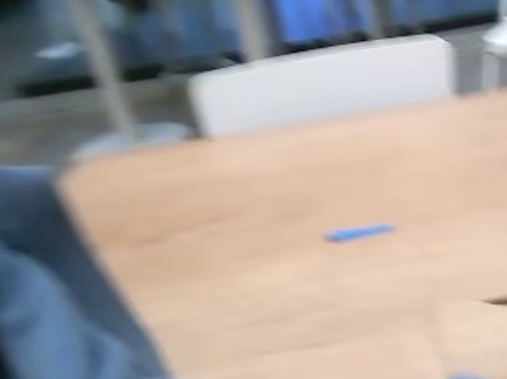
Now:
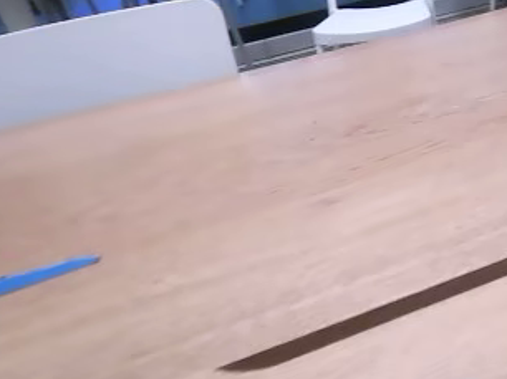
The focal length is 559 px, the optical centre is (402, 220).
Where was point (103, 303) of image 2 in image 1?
[405, 254]
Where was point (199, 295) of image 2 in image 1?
[463, 258]
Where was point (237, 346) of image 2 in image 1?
[494, 290]
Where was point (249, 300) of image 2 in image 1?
[496, 266]
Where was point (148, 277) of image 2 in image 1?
[428, 242]
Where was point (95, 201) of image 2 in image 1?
[375, 187]
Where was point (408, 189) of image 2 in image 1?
out of view
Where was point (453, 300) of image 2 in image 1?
out of view
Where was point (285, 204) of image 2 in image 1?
out of view
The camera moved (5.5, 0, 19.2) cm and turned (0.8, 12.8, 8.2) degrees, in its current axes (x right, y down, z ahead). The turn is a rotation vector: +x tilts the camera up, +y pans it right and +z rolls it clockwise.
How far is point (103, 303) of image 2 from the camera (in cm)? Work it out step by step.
In image 1: (405, 254)
Lens distortion: small
With the camera's turn undone = (405, 254) rotated by (-0.8, -12.8, -8.2) degrees = (284, 271)
Parallax in x = 284 - 103 = 181 px
Pixels from centre = 284 - 402 = -118 px
Depth = (focal length * move right - pixels from centre * move ahead) / parallax = (559 * 5.5 - (-118) * 19.2) / 181 = (3074.5 - (-2265.6)) / 181 = 5340.1 / 181 = 29.5 cm
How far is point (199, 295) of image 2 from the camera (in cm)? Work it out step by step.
In image 1: (463, 258)
Lens distortion: small
With the camera's turn undone = (463, 258) rotated by (-0.8, -12.8, -8.2) degrees = (343, 266)
Parallax in x = 343 - 199 = 144 px
Pixels from centre = 343 - 402 = -59 px
Depth = (focal length * move right - pixels from centre * move ahead) / parallax = (559 * 5.5 - (-59) * 19.2) / 144 = (3074.5 - (-1132.8)) / 144 = 4207.3 / 144 = 29.2 cm
